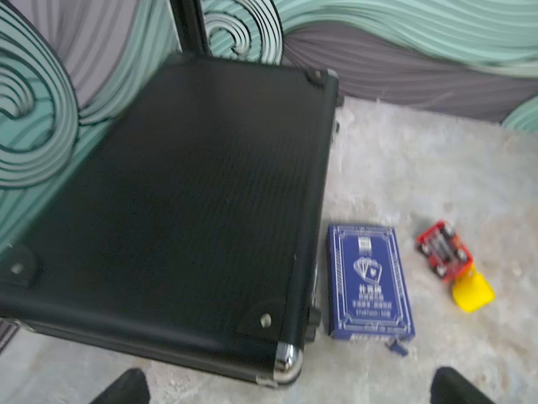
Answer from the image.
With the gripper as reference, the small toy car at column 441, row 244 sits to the right.
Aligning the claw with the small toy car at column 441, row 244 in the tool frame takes 13.1 centimetres right and 4.5 centimetres down.
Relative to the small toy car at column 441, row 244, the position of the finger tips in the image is lower.
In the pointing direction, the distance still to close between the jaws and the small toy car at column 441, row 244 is 14.8 centimetres.
